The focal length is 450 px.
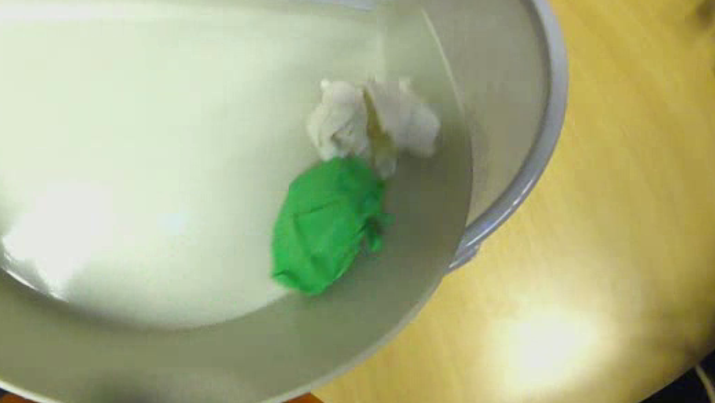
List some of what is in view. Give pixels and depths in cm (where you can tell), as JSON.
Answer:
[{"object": "white paper ball", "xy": [343, 118]}, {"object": "white garbage bin", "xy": [521, 35]}, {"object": "desktop", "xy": [638, 186]}, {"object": "green paper ball", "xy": [326, 241]}, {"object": "pale dustpan", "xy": [103, 158], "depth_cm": 12.0}]

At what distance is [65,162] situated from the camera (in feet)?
0.373

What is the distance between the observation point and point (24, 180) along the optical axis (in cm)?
10.7

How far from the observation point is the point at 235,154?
139mm

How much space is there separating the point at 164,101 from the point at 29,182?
0.054 m

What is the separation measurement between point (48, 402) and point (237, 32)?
139mm

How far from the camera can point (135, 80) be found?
0.122 meters

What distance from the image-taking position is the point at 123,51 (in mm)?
119

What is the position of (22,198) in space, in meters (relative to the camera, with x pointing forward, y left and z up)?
(0.107, 0.102, -0.001)

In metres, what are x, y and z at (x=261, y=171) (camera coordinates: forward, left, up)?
(0.143, 0.032, 0.011)

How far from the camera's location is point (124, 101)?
4.77 inches

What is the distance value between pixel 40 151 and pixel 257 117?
0.074 metres

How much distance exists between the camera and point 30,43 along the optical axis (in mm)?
104

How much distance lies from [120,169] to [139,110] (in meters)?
0.023

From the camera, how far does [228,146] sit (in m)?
0.138
